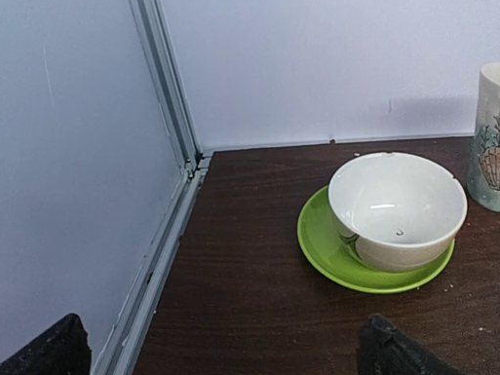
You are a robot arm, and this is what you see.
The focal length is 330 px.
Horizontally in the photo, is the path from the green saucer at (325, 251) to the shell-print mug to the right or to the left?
right
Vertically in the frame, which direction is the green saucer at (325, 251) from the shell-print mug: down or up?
down
